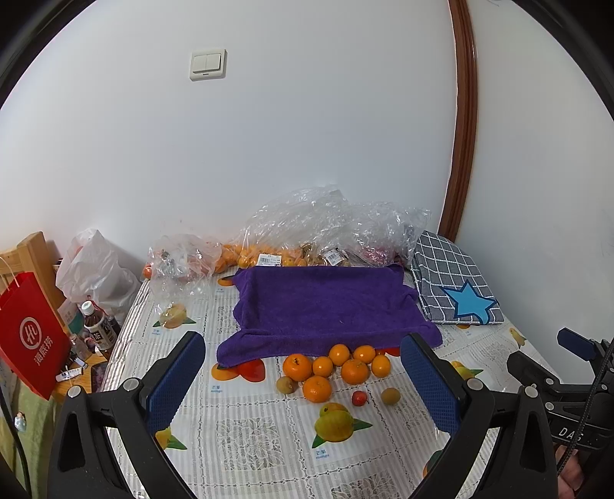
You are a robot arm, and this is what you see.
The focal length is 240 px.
real distance the oranges at pixel [355, 371] to the spot at pixel [275, 352] - 12.9 centimeters
depth at the spot at pixel [332, 289] - 51.5 centimeters
the spot at pixel [332, 289] to the spot at pixel [179, 354] straight line - 44.7 centimeters
the oranges at pixel [355, 371] distance from viewpoint - 30.8 centimeters
front-most of the spot at pixel [179, 354], the spot at pixel [406, 306] - the spot at pixel [179, 354]
the spot at pixel [275, 352] or the spot at pixel [207, 388] nearer camera - the spot at pixel [207, 388]
camera range to the spot at pixel [330, 289] - 51.4 centimeters
the spot at pixel [329, 367] depth estimate - 32.1 centimeters
